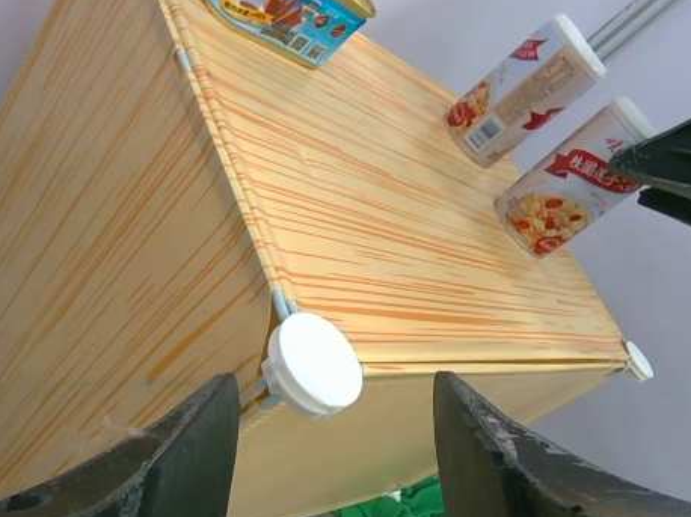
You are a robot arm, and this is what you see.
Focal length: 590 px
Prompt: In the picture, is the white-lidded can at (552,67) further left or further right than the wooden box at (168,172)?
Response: Right

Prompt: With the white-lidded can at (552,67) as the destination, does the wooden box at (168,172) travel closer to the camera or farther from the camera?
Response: Farther

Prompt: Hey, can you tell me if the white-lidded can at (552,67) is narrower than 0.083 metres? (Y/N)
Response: Y

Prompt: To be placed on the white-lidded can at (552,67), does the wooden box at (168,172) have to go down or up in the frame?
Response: Up

